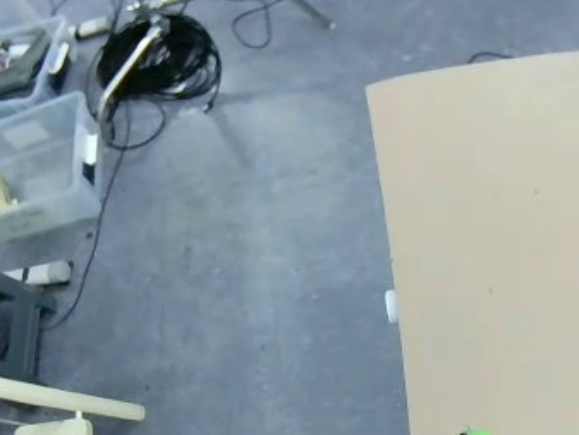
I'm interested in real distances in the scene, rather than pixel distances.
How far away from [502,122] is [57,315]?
4.647 ft

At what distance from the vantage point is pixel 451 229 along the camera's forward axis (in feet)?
1.641

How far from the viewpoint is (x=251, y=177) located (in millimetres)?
1640

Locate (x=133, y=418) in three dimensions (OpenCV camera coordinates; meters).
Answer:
(-0.375, 0.475, 1.392)

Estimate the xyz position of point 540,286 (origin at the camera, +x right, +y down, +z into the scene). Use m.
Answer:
(0.198, 0.049, 0.459)

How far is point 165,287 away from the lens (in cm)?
156.8

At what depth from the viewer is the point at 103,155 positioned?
1823 mm

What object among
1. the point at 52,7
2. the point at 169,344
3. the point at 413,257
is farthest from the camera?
the point at 52,7

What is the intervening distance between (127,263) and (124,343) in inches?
8.74

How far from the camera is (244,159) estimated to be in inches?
65.94

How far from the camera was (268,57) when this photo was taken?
71.25 inches

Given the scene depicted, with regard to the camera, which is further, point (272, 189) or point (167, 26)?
point (167, 26)

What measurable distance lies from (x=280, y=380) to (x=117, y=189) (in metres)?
0.754

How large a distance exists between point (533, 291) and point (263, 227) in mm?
1137

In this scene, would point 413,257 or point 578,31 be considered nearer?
point 413,257

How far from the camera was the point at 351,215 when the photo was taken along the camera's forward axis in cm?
151.4

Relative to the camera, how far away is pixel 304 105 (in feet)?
5.573

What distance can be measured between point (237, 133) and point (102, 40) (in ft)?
2.431

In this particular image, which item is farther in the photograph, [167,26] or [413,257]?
[167,26]

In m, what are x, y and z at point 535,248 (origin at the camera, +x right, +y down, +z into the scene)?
(0.198, 0.020, 0.474)

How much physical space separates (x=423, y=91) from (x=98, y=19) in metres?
1.831

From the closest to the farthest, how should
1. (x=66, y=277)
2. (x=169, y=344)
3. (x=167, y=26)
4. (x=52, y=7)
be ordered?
(x=169, y=344) → (x=66, y=277) → (x=167, y=26) → (x=52, y=7)

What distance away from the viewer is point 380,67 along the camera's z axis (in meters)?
1.686
